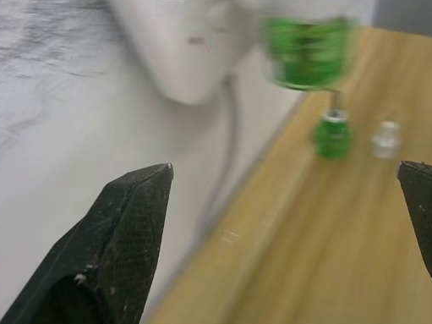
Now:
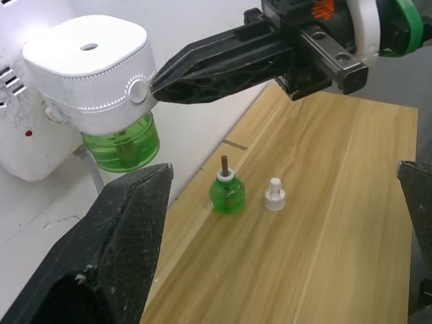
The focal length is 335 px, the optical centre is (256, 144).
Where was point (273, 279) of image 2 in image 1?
[391, 227]
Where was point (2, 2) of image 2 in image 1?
out of view
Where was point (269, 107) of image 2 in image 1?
[357, 50]
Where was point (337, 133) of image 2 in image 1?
out of view
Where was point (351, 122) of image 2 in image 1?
out of view
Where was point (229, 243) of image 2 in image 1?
[337, 188]
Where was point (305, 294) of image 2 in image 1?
hidden
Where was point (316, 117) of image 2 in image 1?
[413, 61]
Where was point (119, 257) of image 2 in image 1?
on the gripper
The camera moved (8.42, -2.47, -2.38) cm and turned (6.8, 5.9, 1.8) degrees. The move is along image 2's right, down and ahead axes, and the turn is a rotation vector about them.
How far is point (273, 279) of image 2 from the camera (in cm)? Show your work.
In image 1: (391, 227)
Lens distortion: small
Corrected for the turn = (391, 227) rotated by (-6.8, -5.9, -1.8) degrees = (360, 263)
Shift in x = 360 − 273 = 87 px
Pixels from centre = 360 − 256 = 104 px
Depth = (focal length × move right − pixels from centre × move ahead) / shift = (335 × 8.42 − 104 × (-2.38)) / 87 = (2820.7 − (-247.52)) / 87 = 3068.22 / 87 = 35.3 cm
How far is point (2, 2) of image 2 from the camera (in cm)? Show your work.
In image 1: out of view, so can't triangulate
Depth by eye ≈ 18.8 cm
